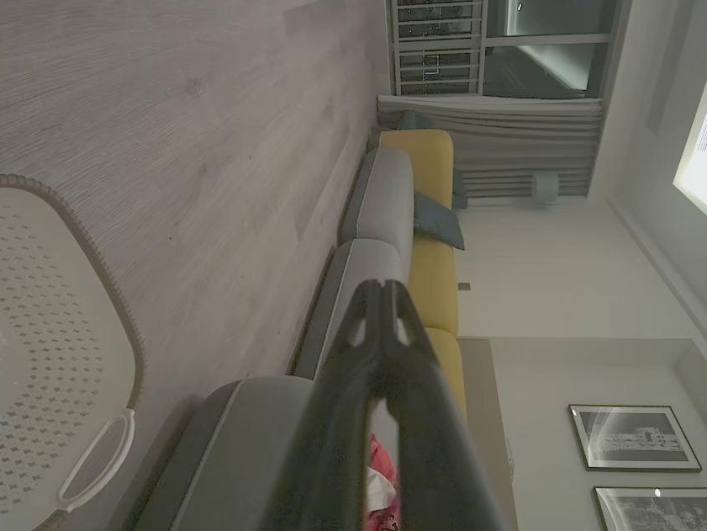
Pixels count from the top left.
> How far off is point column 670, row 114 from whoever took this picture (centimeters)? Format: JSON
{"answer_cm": 337.5}
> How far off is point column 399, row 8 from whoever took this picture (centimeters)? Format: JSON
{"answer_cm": 367.1}
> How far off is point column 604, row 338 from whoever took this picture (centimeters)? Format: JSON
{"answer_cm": 273.6}
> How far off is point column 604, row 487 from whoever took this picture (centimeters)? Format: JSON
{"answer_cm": 229.7}
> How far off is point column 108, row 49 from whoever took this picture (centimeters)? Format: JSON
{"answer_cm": 65.5}
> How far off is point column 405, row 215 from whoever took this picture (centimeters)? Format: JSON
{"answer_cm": 242.1}
